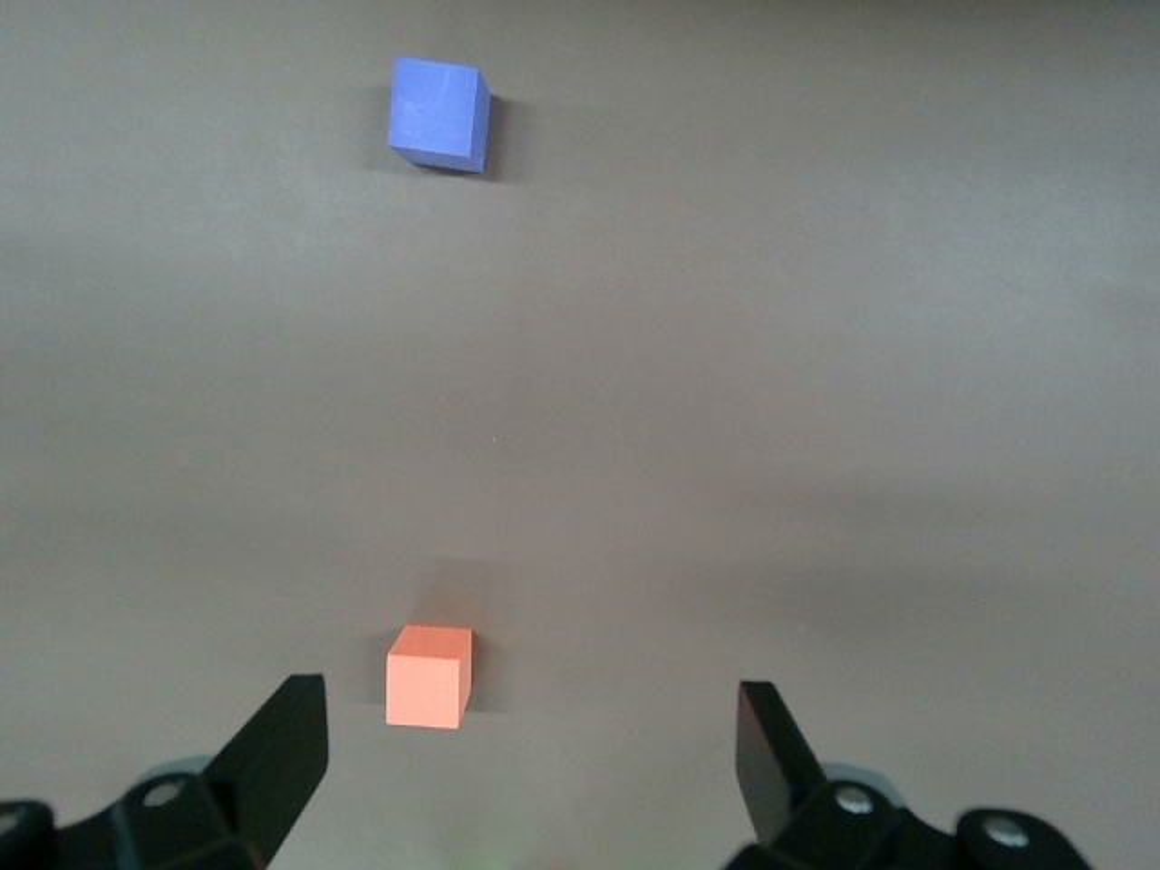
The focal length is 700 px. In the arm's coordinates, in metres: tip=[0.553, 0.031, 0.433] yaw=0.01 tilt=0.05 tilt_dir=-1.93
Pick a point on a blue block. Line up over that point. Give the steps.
Blue block: pixel (441, 100)
Where the gripper would land: (575, 426)
Gap right in the image ≈ -0.090 m
Gap up in the image ≈ 0.241 m
Image right, in the arm's axes = (cos(yaw), sin(yaw)) = (cos(0.01), sin(0.01)) = (1.000, 0.010)
Image up, in the arm's axes = (-sin(yaw), cos(yaw)) = (-0.010, 1.000)
Move = gap right × image right + gap up × image up = -0.090 × (1.000, 0.010) + 0.241 × (-0.010, 1.000) = (-0.092, 0.240) m
Target = tip + move = (0.553, 0.031) + (-0.092, 0.240) = (0.461, 0.271) m
Distance to move = √((-0.092)² + 0.240²) = 0.257 m
Lined up to begin with (within 0.02 m)? 0.257 ≥ 0.02, so no
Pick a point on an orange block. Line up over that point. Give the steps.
Orange block: pixel (428, 660)
Where the gripper would land: (575, 426)
Gap right in the image ≈ -0.121 m
Gap up in the image ≈ -0.185 m
Image right, in the arm's axes = (cos(yaw), sin(yaw)) = (cos(0.01), sin(0.01)) = (1.000, 0.010)
Image up, in the arm's axes = (-sin(yaw), cos(yaw)) = (-0.010, 1.000)
Move = gap right × image right + gap up × image up = -0.121 × (1.000, 0.010) + (-0.185) × (-0.010, 1.000) = (-0.119, -0.186) m
Target = tip + move = (0.553, 0.031) + (-0.119, -0.186) = (0.434, -0.155) m
Distance to move = √((-0.119)² + (-0.186)²) = 0.221 m
Lined up to begin with (within 0.02 m)? 0.221 ≥ 0.02, so no
